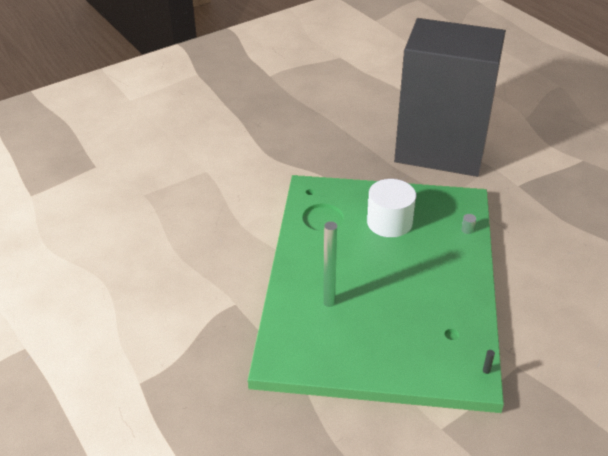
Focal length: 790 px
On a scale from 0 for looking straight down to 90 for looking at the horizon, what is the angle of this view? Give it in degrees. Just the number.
47
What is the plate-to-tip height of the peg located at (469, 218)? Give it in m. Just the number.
0.011
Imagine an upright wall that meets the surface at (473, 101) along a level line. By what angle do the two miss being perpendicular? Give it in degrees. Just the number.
90
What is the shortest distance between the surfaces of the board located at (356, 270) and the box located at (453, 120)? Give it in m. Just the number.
0.023
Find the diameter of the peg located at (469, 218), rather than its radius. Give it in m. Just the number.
0.008
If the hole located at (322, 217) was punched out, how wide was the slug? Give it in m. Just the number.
0.028
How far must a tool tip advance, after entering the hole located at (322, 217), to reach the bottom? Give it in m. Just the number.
0.004
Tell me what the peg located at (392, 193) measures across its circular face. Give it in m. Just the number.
0.031
